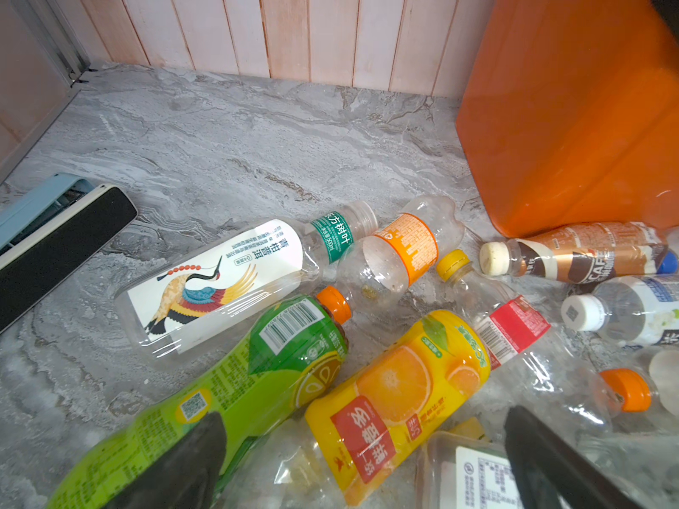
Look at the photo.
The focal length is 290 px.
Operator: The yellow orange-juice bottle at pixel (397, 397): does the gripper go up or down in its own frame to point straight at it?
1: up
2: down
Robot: 2
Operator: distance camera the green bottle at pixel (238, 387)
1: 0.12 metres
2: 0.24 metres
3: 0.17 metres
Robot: 3
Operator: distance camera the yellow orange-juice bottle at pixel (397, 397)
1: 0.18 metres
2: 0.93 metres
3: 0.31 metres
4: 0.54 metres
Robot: 1
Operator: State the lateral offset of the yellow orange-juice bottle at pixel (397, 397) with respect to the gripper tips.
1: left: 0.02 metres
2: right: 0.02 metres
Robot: 2
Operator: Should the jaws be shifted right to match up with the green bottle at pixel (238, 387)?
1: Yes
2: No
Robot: 2
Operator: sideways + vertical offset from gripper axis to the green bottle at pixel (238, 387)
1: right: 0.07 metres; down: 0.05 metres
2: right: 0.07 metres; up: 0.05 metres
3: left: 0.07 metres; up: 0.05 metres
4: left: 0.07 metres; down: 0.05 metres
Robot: 4
